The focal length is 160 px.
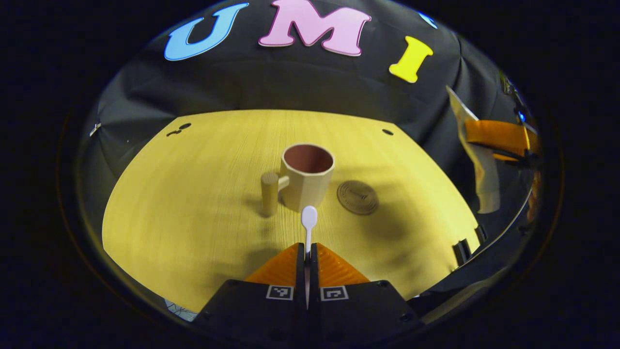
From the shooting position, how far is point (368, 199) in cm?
29.1

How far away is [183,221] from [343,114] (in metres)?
0.680

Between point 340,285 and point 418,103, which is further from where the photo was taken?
point 418,103

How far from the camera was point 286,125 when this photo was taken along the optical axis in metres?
0.475

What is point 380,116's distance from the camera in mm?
611

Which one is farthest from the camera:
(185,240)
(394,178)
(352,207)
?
(394,178)

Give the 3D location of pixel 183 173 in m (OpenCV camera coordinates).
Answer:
(-0.288, -0.013, 0.267)

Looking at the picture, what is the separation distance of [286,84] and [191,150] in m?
0.412

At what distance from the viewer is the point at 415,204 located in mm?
300

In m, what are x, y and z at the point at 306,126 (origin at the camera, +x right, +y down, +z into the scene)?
(-0.011, -0.198, 0.487)

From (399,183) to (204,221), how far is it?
43.0 cm

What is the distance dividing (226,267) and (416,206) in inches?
15.63

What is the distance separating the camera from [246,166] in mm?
314

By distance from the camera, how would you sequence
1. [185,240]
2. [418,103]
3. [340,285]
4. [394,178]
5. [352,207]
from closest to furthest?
[340,285] < [185,240] < [352,207] < [394,178] < [418,103]

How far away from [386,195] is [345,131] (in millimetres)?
298

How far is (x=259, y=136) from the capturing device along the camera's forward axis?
407 mm

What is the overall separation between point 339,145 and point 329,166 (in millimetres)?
234

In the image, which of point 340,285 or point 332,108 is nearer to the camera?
point 340,285

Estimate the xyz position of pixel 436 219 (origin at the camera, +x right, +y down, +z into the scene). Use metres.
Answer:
(0.312, 0.113, 0.272)

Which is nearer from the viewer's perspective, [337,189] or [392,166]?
[337,189]

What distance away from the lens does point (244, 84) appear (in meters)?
0.435

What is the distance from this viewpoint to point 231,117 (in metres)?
0.488

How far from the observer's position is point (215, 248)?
177 mm
